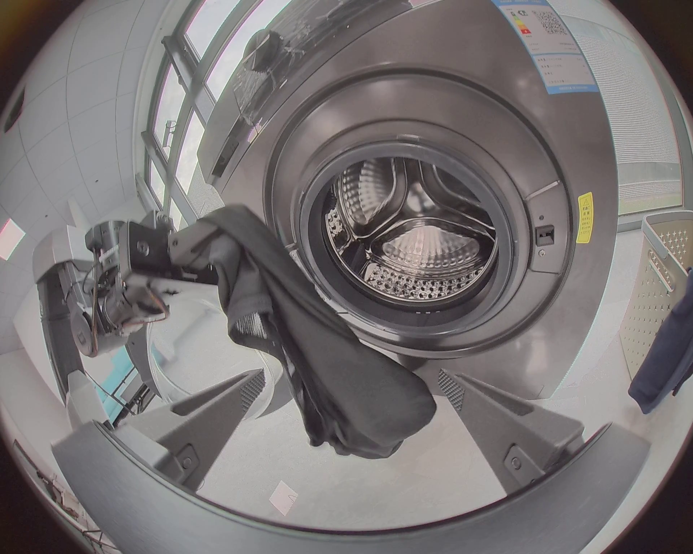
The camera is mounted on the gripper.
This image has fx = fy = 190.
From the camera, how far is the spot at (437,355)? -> 335 mm
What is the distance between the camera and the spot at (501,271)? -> 185 mm
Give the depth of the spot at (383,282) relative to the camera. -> 459 mm
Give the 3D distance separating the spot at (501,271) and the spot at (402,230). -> 366 mm
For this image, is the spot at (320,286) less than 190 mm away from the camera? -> nope
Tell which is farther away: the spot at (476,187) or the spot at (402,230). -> the spot at (402,230)
